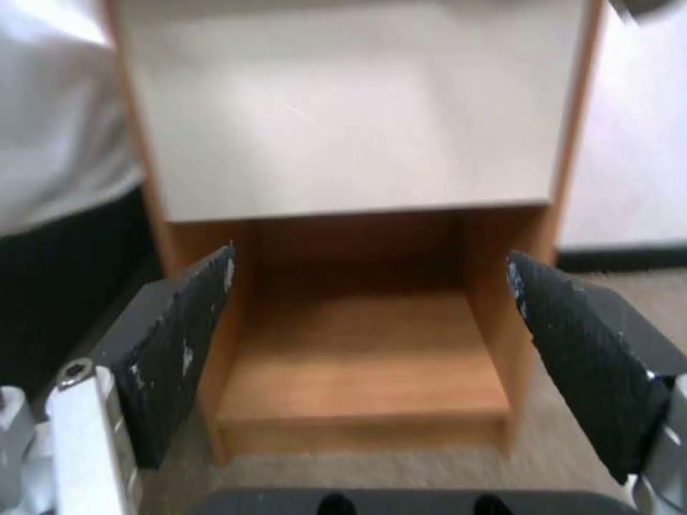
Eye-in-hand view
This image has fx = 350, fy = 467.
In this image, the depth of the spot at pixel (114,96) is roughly 33.6 cm.
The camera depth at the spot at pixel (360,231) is 66.8 cm.
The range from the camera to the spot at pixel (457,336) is 51.8 cm.
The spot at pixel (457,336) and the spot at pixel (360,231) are 24.0 cm apart.
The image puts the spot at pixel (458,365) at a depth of 47.9 cm.
